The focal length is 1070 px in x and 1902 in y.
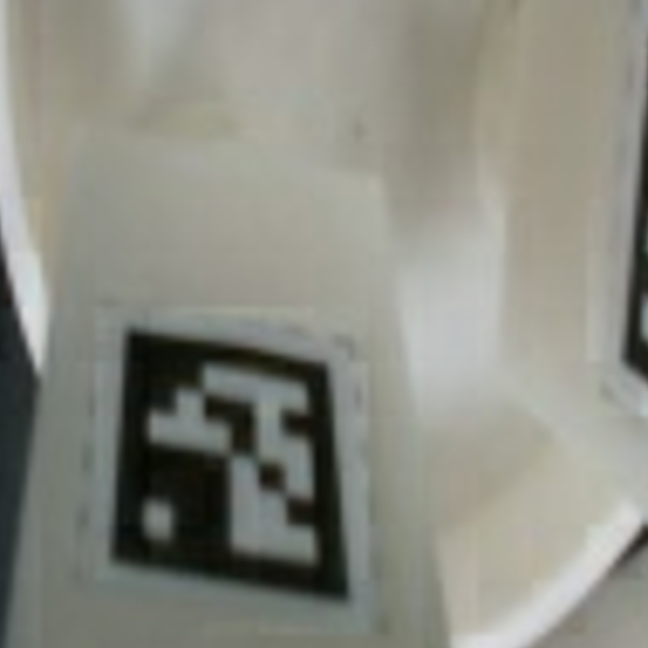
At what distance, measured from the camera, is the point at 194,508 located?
0.091 meters

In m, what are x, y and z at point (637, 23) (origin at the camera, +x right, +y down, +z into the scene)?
(0.032, -0.017, 0.117)

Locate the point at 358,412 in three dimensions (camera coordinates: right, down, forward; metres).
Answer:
(0.003, 0.005, 0.101)

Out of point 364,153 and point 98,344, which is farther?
point 364,153

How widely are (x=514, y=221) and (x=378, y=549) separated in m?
0.053

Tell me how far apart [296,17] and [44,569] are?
81 mm

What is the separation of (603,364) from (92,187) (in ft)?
0.187

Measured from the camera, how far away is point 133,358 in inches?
3.94

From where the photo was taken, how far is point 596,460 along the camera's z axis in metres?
0.124

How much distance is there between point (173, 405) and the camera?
97 mm

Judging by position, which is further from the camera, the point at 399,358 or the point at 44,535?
the point at 399,358

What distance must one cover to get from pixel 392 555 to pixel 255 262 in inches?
1.11

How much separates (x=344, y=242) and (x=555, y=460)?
2.23 inches

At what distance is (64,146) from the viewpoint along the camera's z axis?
0.145m

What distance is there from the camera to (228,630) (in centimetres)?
8.4

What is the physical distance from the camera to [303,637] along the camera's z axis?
0.278 feet

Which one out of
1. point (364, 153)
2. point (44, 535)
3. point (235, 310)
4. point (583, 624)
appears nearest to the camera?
point (44, 535)

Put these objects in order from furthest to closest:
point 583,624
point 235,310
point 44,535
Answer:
point 583,624
point 235,310
point 44,535

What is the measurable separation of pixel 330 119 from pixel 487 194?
2.4cm

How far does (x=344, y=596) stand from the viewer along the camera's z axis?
0.088 m

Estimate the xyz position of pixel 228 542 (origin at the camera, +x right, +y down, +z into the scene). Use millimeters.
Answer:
(-8, 10, 89)

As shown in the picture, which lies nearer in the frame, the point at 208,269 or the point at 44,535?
the point at 44,535

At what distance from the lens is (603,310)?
0.122 m
